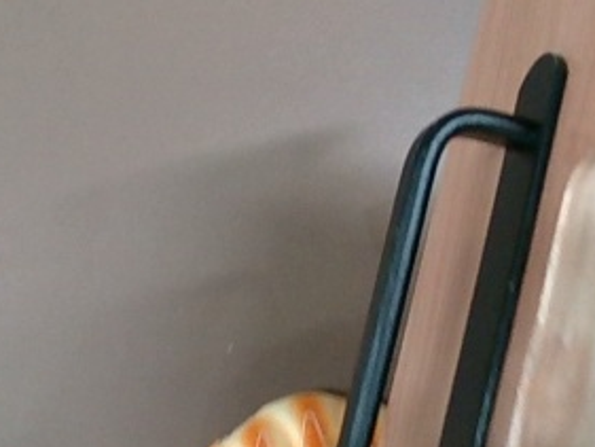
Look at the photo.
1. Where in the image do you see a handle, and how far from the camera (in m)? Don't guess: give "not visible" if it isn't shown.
column 377, row 335, 0.225 m
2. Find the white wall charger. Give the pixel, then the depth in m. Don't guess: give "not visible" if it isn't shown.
not visible
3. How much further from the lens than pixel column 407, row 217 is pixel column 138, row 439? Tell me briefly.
Around 0.234 m, I think.
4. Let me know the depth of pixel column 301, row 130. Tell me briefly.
Estimated at 0.489 m.
